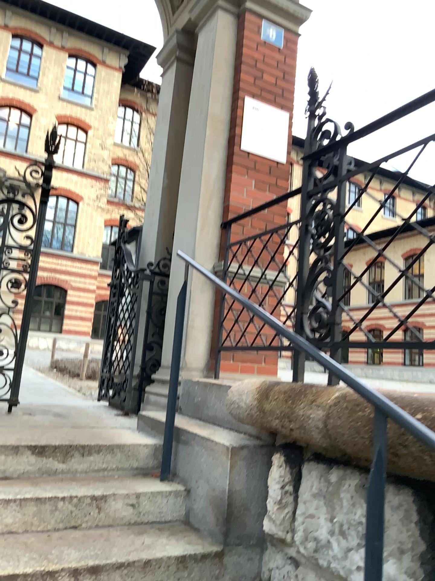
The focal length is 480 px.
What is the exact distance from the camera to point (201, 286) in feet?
10.6

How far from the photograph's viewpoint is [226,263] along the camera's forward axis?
10.5ft

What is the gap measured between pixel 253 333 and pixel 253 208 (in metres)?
0.79

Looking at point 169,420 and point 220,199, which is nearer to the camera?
point 169,420

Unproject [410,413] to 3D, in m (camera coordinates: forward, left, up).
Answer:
(1.47, -0.59, -0.39)

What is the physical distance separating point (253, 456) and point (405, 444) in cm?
81

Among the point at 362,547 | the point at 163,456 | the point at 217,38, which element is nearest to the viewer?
the point at 362,547

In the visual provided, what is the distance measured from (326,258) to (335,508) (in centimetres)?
95

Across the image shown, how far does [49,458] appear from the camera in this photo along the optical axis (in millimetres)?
2277

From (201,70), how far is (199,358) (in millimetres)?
2241

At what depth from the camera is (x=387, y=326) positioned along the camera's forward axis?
1636mm

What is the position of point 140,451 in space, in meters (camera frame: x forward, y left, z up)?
(2.49, 0.39, -0.86)

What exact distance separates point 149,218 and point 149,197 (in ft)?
0.63

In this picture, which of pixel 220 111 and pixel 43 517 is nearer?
pixel 43 517

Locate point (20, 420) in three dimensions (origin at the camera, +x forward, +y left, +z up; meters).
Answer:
(2.71, 1.11, -0.76)

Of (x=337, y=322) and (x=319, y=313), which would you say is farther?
(x=319, y=313)

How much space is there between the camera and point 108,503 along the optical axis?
203cm

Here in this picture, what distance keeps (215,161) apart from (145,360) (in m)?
1.59

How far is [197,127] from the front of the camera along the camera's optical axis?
12.0ft

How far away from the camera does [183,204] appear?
11.8 ft

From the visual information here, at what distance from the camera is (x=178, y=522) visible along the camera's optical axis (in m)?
2.13

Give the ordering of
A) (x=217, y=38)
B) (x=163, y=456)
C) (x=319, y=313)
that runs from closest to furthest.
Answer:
(x=319, y=313) → (x=163, y=456) → (x=217, y=38)

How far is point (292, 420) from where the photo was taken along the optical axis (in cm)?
167
